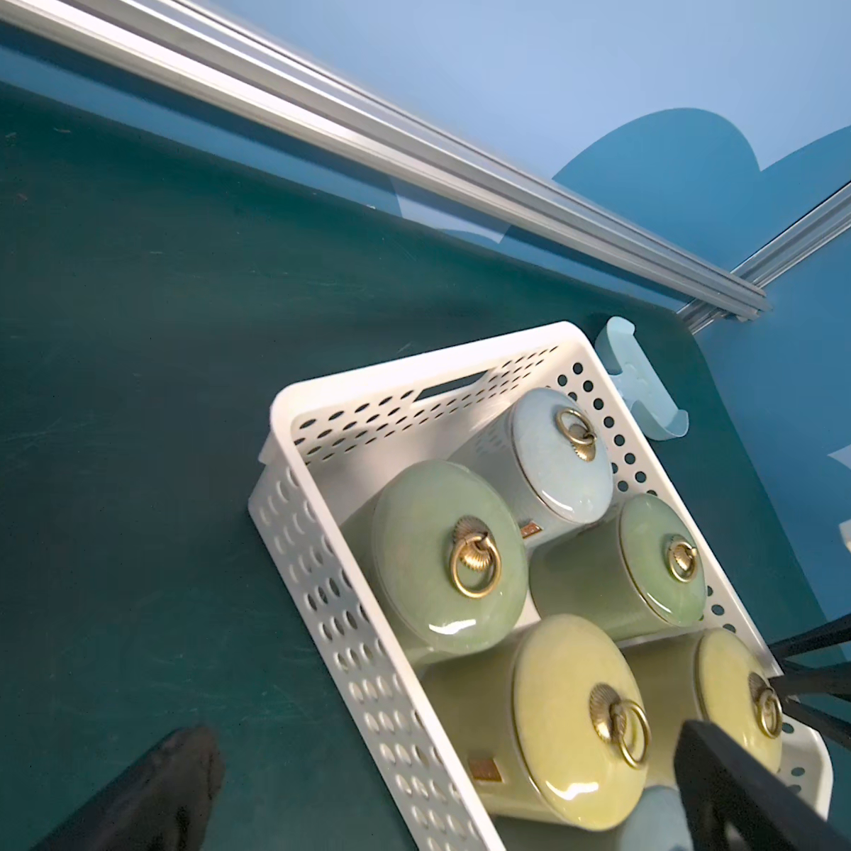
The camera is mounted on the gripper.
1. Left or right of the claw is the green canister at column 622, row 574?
Easy: right.
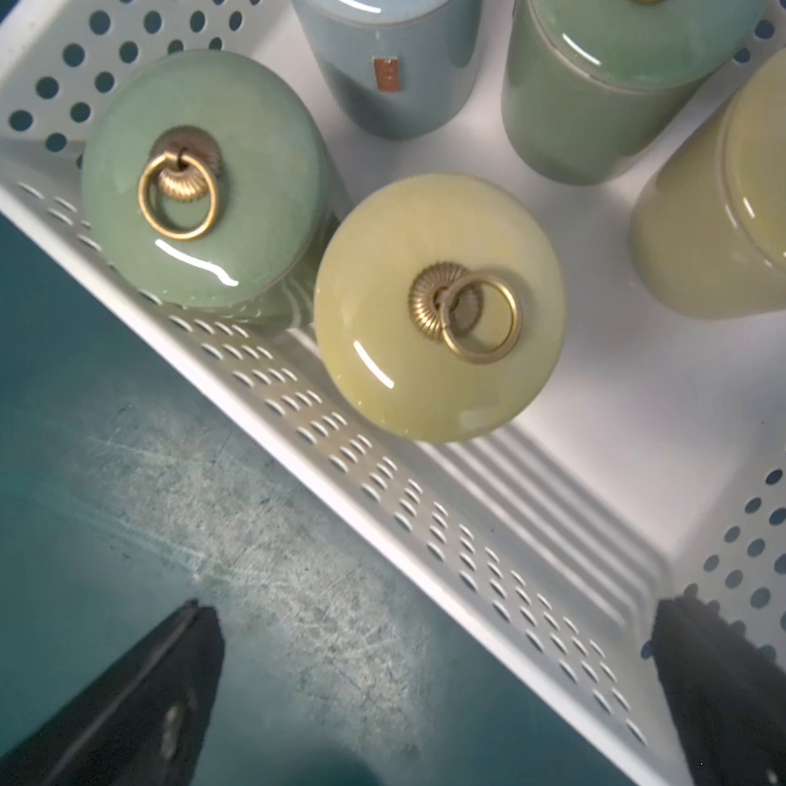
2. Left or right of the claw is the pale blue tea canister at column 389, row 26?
Easy: left.
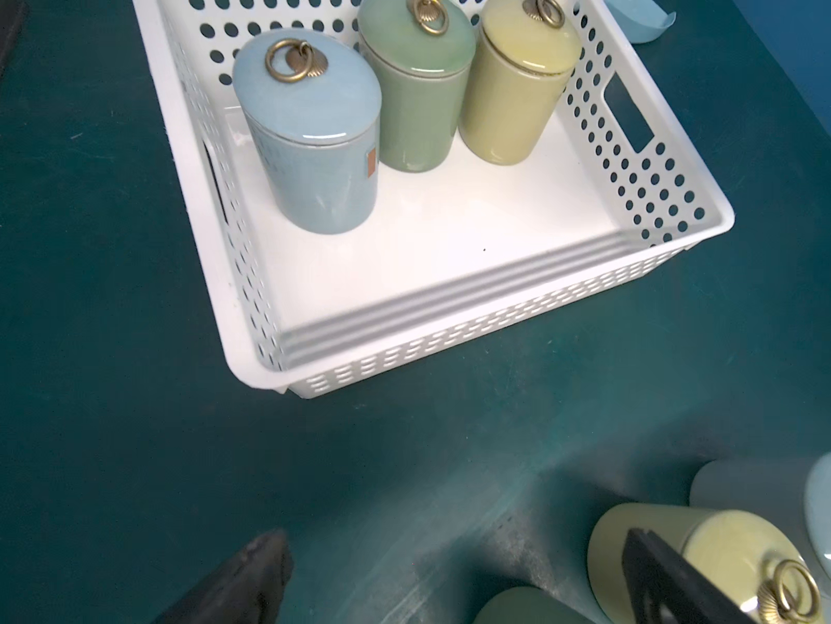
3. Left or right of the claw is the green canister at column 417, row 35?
Easy: left.
